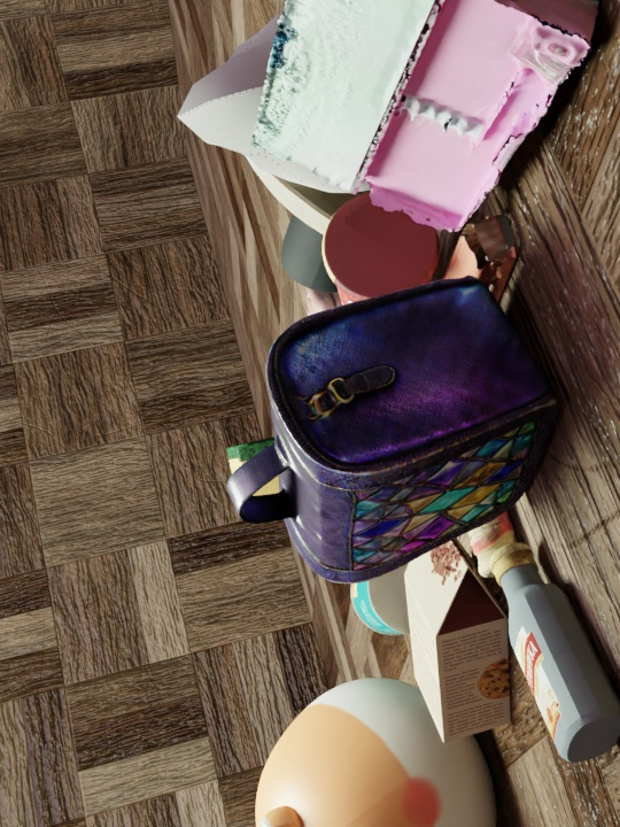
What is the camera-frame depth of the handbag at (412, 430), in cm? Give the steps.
Opposite edges: (232, 505), (529, 353)
Actual size across the line of sight ≈ 24.1 cm
Size in pixels = √((529 − 232)² + (505 − 353)²) = 334 px
Focal length ≈ 1050 px
Depth = focal length × actual size / size in pixels = 1050 × 24.1 / 334 = 75.8 cm
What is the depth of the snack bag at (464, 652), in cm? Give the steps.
Opposite edges: (443, 545), (473, 735)
Actual size across the line of sight ≈ 18.4 cm
Size in pixels = √((473 − 443)² + (735 − 545)²) = 192 px
Depth = focal length × actual size / size in pixels = 1050 × 18.4 / 192 = 100.6 cm
